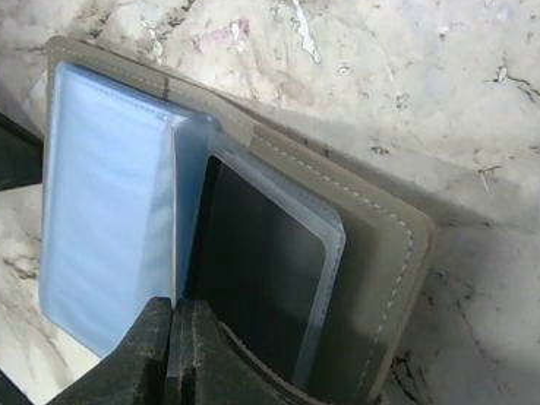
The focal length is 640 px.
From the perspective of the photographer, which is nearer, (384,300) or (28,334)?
(384,300)

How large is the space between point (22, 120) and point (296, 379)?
0.17 meters

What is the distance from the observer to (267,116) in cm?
17.2

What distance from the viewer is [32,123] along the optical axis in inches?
9.94

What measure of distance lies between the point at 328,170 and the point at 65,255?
0.363 ft

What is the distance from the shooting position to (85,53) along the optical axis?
0.22 metres

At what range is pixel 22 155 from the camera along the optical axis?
9.06 inches

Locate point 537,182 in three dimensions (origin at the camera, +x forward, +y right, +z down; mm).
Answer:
(130, 52, -4)

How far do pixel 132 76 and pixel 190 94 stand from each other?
2.6 cm

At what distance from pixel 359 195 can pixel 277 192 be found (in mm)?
20

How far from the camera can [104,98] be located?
187mm

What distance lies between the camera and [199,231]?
0.18 metres

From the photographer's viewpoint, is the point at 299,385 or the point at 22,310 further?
the point at 22,310

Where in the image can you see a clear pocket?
[332,237]

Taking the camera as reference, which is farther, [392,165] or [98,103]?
[98,103]

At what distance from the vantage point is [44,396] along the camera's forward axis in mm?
287

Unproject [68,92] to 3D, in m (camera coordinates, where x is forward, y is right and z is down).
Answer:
(0.195, -0.064, -0.034)

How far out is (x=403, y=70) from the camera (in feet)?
0.47
